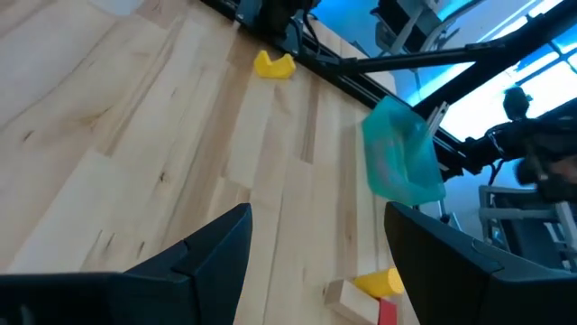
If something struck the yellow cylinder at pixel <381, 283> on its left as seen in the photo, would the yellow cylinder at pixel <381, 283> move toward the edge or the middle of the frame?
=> The edge
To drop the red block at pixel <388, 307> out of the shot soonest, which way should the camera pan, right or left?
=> Left
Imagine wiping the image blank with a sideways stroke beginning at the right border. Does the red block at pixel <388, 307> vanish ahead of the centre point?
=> Yes
